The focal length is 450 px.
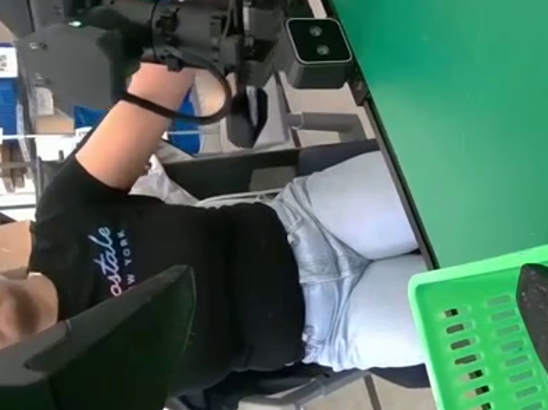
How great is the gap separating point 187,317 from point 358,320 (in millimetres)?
647

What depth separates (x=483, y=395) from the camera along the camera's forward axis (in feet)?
0.617

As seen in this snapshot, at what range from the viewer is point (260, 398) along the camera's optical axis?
883 millimetres

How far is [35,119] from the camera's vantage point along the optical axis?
2660 mm

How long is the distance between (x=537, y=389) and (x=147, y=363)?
0.185 meters

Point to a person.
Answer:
(185,259)

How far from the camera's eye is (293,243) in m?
0.772

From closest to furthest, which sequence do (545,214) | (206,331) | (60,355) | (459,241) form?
(60,355) → (545,214) → (459,241) → (206,331)

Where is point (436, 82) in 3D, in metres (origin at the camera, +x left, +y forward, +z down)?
(-0.092, 0.246, -0.070)

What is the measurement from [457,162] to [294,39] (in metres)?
0.147

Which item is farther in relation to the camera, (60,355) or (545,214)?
(545,214)

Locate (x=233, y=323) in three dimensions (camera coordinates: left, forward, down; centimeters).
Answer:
(6.2, 71.3, 18.7)

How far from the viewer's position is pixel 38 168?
269.4 cm

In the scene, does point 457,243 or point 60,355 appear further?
point 457,243

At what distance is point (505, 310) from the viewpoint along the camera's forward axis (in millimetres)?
197

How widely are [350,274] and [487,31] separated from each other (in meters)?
0.571

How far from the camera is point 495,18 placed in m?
0.205

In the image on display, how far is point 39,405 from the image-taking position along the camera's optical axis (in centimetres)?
5.8
